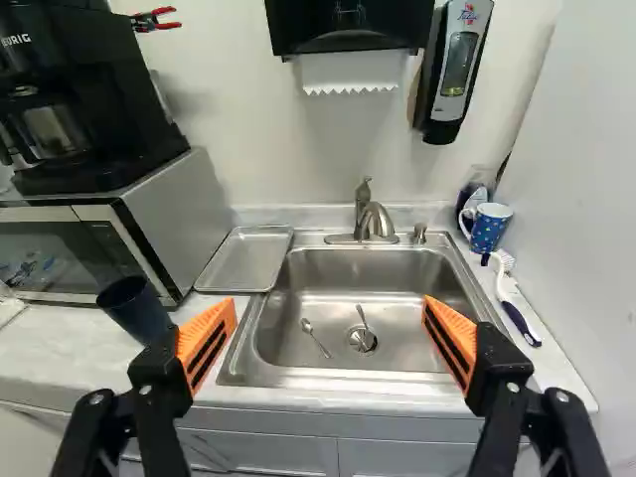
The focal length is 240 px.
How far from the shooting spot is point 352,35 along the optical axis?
41.9cm

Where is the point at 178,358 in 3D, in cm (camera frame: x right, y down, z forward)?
(-7.4, 5.4, 11.6)

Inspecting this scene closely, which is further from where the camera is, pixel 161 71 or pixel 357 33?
pixel 161 71

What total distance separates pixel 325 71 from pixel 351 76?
5.3 centimetres

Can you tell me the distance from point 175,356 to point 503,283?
745 millimetres

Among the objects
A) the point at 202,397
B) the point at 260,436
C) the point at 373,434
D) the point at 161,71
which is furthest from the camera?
the point at 161,71

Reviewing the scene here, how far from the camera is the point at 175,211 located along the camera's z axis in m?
0.581

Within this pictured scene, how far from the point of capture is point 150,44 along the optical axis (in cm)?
60.8

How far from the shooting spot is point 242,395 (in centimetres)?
45.9

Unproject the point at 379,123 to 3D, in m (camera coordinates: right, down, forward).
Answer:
(0.156, -0.372, 0.700)

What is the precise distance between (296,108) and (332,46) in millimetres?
277

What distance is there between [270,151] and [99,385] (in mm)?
728

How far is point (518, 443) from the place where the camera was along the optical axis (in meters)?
0.082

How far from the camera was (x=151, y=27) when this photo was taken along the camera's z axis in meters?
0.499

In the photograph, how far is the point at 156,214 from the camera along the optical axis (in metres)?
0.521

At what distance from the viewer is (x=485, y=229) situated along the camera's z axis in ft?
2.236

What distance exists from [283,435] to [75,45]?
870mm

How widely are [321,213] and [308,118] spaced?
1.011ft

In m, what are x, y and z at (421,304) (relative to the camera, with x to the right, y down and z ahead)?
(0.334, 0.197, 0.831)

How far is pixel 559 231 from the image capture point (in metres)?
0.500

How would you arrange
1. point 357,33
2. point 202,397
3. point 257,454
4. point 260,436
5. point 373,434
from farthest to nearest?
point 257,454 > point 260,436 > point 373,434 > point 202,397 > point 357,33

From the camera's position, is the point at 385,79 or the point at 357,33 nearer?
the point at 357,33

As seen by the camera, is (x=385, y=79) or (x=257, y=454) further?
(x=257, y=454)
